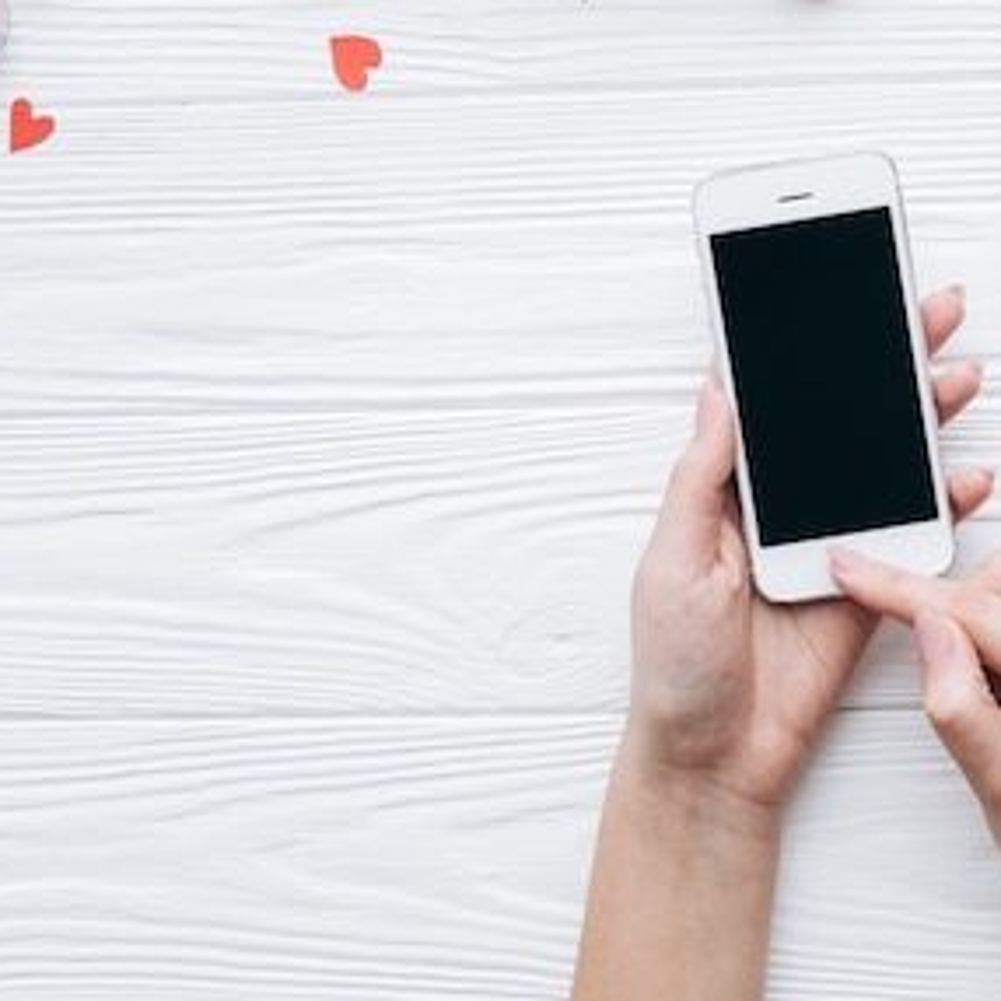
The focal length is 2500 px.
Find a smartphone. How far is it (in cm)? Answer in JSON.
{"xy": [824, 369], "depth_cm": 70.4}
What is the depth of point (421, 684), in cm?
75.4
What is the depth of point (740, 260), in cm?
70.8
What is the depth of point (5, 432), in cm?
76.0
